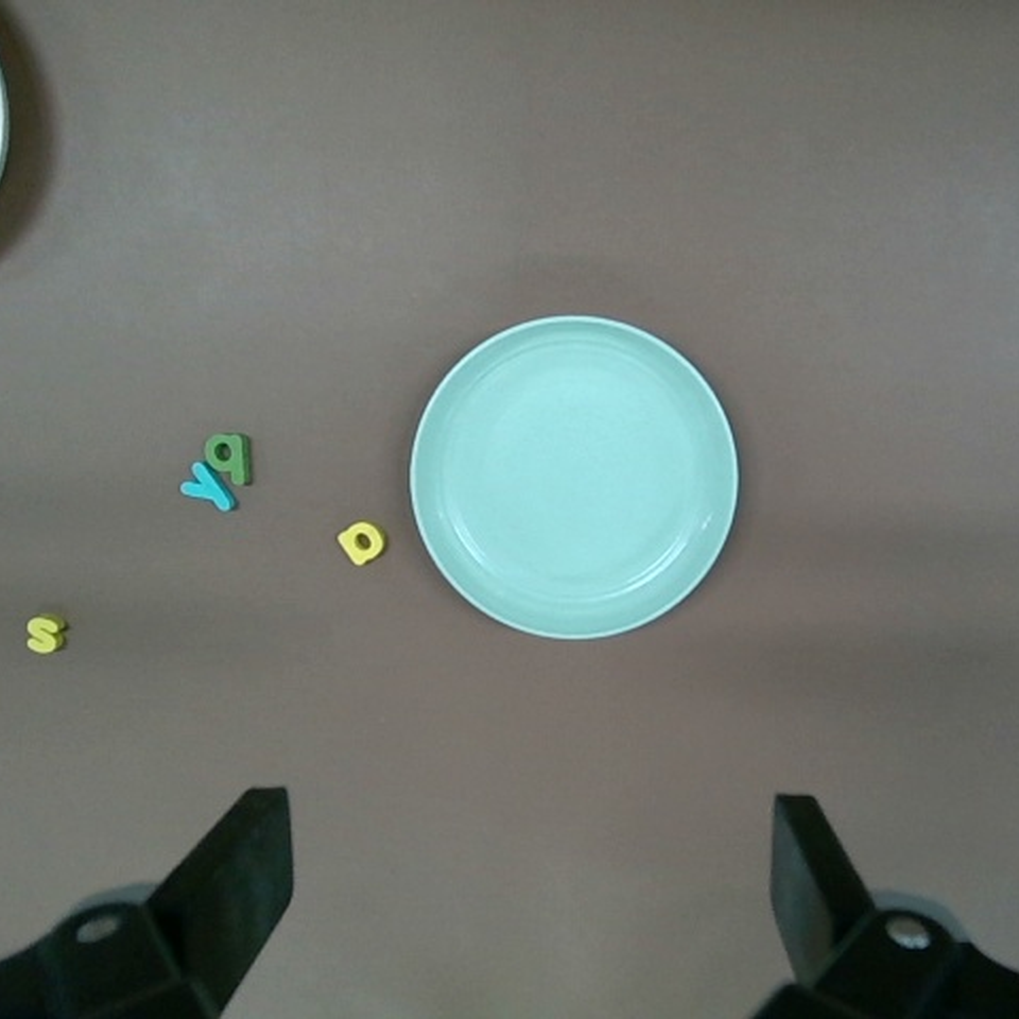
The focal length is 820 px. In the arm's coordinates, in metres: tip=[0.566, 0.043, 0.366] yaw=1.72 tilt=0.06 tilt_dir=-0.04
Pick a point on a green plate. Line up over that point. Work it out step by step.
Green plate: pixel (576, 476)
Where the gripper would land: (576, 506)
Gap right in the picture ≈ 0.000 m
Gap up in the picture ≈ 0.019 m
Picture right, in the arm's axes = (cos(yaw), sin(yaw)) = (cos(1.72), sin(1.72)) = (-0.149, 0.989)
Picture up, in the arm's axes = (-sin(yaw), cos(yaw)) = (-0.989, -0.149)
Move = gap right × picture right + gap up × picture up = 0.000 × (-0.149, 0.989) + 0.019 × (-0.989, -0.149) = (-0.019, -0.003) m
Goal = tip + move = (0.566, 0.043) + (-0.019, -0.003) = (0.547, 0.040) m
Length of the move = √((-0.019)² + (-0.003)²) = 0.019 m
Lined up before moving (within 0.02 m)? 0.019 < 0.02, so yes
